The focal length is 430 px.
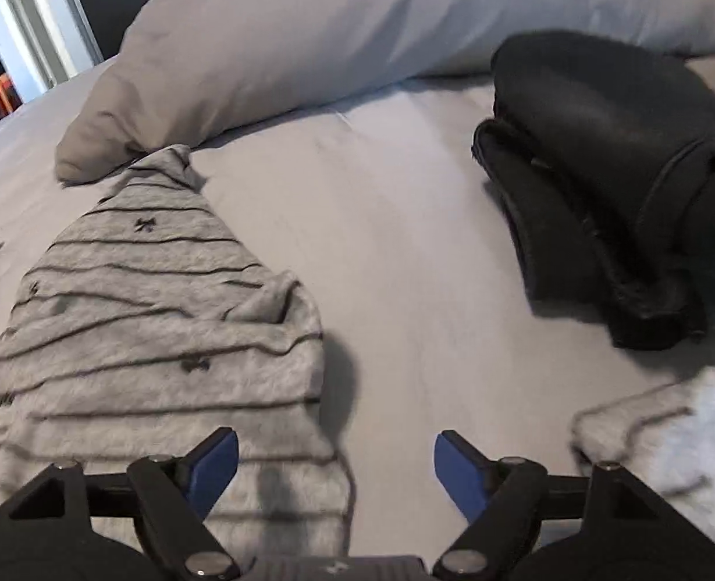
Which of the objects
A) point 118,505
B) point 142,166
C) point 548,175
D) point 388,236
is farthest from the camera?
point 142,166

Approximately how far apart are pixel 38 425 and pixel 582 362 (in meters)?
0.274

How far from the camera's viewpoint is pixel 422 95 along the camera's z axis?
39.3 cm

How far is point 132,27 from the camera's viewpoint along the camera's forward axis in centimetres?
54.5

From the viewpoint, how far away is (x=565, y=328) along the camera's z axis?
19.9 centimetres

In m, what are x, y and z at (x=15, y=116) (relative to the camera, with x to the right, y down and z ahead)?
(-1.026, -0.569, 0.954)

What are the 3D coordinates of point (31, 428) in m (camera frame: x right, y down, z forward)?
(-0.171, 0.068, 0.174)

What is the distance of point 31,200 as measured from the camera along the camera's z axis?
0.429 metres

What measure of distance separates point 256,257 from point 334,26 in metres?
0.249

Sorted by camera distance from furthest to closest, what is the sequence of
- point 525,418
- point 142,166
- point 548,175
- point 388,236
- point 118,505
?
point 142,166 > point 388,236 > point 548,175 > point 525,418 > point 118,505

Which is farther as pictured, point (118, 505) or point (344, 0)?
point (344, 0)

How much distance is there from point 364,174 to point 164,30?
1.196ft

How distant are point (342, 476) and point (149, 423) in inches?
3.54

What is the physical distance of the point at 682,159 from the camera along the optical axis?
130mm

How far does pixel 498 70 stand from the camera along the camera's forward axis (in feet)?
0.802

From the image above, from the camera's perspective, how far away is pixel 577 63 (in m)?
0.198

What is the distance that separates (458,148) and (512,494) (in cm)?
28.9

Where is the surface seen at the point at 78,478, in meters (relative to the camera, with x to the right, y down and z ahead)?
(-0.059, 0.039, 0.073)

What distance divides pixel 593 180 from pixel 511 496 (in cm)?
16.8

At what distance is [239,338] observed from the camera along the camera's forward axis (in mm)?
192

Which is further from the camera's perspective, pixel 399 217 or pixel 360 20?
pixel 360 20

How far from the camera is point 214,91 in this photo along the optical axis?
1.220 feet

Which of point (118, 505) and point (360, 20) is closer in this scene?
point (118, 505)
